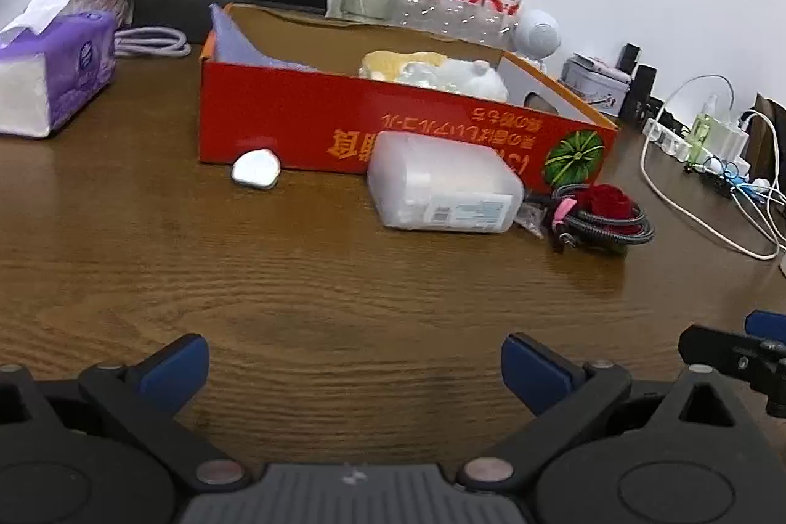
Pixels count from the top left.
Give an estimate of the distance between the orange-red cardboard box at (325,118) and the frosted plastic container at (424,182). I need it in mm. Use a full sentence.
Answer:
Going straight from the orange-red cardboard box at (325,118) to the frosted plastic container at (424,182) covers 80 mm.
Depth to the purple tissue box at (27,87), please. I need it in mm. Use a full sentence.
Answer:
The purple tissue box at (27,87) is at a depth of 256 mm.
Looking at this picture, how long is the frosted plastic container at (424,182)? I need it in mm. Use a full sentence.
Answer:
The maximum extent of the frosted plastic container at (424,182) is roughly 99 mm.
